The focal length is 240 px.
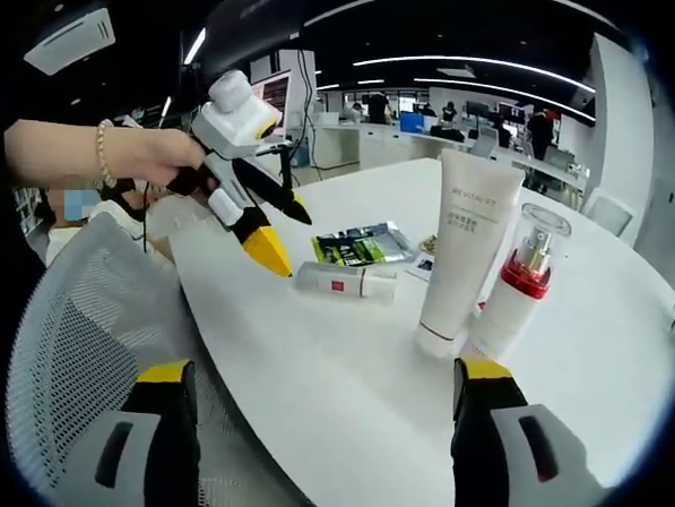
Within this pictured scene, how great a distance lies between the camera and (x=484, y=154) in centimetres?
164.5

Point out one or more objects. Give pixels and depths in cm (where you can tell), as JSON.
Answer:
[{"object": "tall white tube", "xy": [467, 261], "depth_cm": 15.8}, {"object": "clear red-collared pump bottle", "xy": [518, 288]}]

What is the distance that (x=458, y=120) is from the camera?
4.408 metres

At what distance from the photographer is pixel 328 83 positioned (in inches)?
180.76

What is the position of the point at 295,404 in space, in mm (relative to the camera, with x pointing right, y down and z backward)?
(-36, 134, -180)

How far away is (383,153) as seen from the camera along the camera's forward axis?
274.6cm

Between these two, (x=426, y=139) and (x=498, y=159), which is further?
(x=426, y=139)

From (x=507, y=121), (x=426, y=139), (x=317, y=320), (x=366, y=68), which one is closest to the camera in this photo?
(x=317, y=320)

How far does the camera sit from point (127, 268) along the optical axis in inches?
8.44

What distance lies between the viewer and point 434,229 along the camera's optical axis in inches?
17.68

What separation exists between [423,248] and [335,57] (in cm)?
594.3

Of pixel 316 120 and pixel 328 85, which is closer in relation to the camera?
pixel 316 120

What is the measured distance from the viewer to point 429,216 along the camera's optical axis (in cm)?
49.8

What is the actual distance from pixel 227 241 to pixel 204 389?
0.306 metres

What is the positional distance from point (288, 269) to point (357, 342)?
11.1 centimetres

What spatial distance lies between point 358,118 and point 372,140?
1.588 m

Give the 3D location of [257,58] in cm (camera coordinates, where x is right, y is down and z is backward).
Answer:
(-23.7, -60.9, -52.7)

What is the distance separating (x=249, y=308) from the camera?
284 mm
